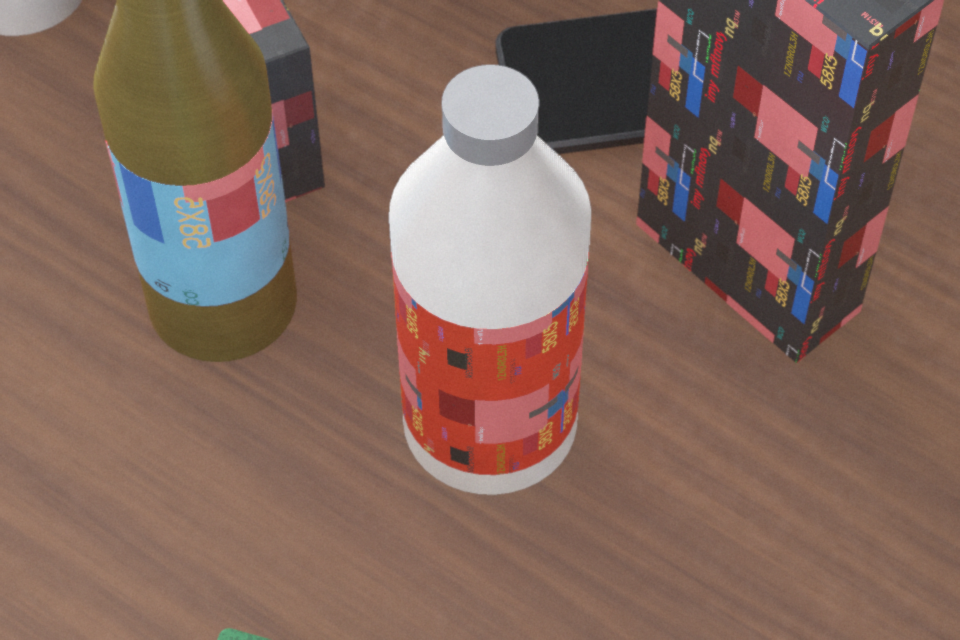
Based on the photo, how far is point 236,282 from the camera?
781mm

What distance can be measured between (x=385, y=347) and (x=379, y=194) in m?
0.08

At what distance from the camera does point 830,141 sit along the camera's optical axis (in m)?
0.71

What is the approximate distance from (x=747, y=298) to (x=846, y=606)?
5.13 inches

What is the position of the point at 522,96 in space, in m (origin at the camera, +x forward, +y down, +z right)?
(0.649, -0.070, 0.013)

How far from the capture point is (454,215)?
667 millimetres

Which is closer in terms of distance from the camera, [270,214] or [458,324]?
[458,324]

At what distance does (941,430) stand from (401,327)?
0.22 m

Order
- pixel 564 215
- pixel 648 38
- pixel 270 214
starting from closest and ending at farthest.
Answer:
pixel 564 215, pixel 270 214, pixel 648 38

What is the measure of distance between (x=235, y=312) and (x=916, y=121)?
0.30 metres

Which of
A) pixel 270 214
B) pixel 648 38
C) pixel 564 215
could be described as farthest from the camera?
pixel 648 38

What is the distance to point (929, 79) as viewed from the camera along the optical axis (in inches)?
35.46

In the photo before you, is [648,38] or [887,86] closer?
[887,86]

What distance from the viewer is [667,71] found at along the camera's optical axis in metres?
0.77

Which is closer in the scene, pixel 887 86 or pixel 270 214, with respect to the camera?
pixel 887 86

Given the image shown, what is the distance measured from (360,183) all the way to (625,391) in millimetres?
148

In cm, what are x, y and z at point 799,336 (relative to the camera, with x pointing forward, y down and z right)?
(80.6, 0.6, 12.3)

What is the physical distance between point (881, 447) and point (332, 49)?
0.30 meters

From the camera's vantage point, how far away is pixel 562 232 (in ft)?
2.23

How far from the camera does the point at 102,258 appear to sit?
0.85m

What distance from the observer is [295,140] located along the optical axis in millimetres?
836

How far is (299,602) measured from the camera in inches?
30.12

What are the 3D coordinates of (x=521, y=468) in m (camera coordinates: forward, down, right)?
(0.777, 0.055, 0.015)
